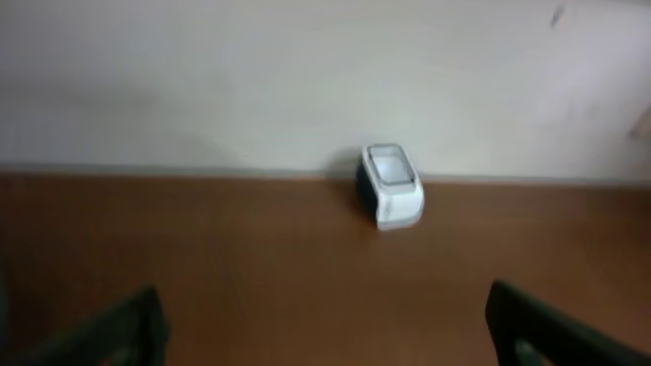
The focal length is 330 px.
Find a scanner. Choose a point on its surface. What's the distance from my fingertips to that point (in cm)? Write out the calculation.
Where the fingertips would meet: pixel (323, 300), depth: about 9.5 cm
Scanner: pixel (388, 185), depth: about 54.3 cm
Ahead = object depth - fingertip depth = 54.3 - 9.5 = 44.8 cm
Right of the fingertips: about 10.1 cm
Down from the fingertips: about -3.1 cm
Distance = sqrt(ahead^2 + right^2 + down^2) = sqrt(44.8^2 + 10.1^2 + (-3.1)^2) = 46.0 cm
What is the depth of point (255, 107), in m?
0.542
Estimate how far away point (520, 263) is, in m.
0.548
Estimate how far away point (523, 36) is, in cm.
53.9
